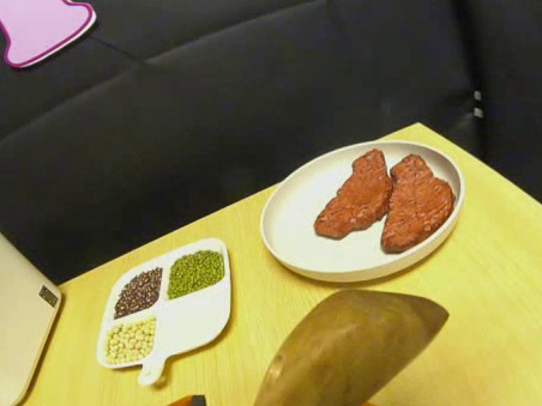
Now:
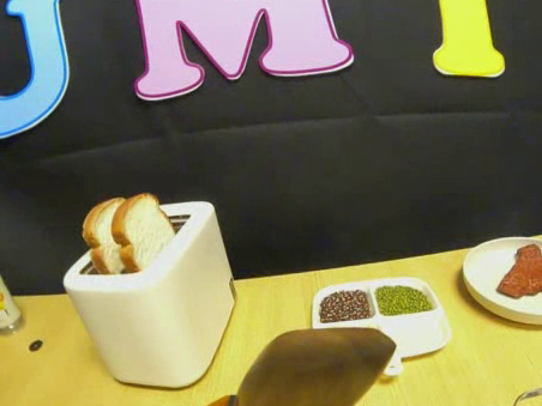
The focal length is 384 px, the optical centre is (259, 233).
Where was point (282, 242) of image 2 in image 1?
[109, 225]
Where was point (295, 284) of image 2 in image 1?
[111, 272]
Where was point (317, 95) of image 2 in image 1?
[77, 66]
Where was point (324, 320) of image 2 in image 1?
[117, 315]
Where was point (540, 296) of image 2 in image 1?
[374, 229]
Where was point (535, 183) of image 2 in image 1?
[398, 70]
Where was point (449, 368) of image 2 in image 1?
[228, 360]
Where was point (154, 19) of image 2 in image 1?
out of view
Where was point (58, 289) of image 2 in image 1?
out of view
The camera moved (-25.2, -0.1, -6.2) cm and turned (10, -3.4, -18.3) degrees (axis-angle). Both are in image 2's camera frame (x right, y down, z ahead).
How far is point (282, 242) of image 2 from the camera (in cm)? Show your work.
Match in image 1: (109, 225)
Lens distortion: too large to triangulate
Estimated depth ~ 68.7 cm
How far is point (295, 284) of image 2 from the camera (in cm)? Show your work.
Match in image 1: (111, 272)
Lens distortion: too large to triangulate
Estimated depth ~ 57.1 cm
